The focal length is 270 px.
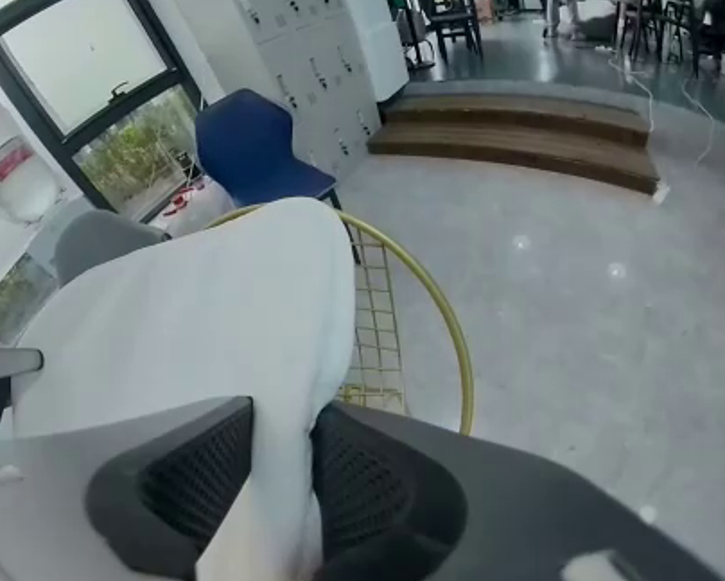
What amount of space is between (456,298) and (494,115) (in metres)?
1.339

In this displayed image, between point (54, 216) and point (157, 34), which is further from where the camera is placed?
point (157, 34)

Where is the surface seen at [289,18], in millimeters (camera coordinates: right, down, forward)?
(-262, -1358, 949)

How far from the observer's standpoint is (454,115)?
167.4 centimetres

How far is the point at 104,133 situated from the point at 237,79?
851mm

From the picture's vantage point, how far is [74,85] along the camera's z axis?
2.103ft

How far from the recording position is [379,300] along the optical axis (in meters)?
1.117

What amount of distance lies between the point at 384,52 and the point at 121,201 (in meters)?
2.104

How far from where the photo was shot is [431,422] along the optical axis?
807 mm

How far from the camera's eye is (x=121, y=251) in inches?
24.85

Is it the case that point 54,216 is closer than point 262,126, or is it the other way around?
point 54,216

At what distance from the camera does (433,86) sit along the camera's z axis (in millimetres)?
1866

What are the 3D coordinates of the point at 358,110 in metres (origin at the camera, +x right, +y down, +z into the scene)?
(0.027, -1.185, 1.604)

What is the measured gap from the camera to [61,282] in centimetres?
51.2

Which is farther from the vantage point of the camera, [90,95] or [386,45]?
[386,45]

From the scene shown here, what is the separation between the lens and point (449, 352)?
929mm

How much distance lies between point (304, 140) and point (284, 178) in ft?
1.415

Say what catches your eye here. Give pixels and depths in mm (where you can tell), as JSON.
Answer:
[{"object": "cushion", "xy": [257, 510]}, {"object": "chair", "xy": [253, 146], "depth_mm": 987}]
